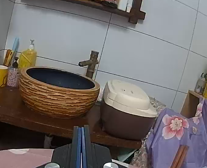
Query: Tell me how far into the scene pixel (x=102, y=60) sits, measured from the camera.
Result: approximately 1131 mm
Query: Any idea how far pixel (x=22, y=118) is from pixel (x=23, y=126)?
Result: approximately 29 mm
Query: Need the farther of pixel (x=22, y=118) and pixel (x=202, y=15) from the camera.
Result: pixel (x=202, y=15)
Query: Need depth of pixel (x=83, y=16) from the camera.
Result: approximately 1048 mm
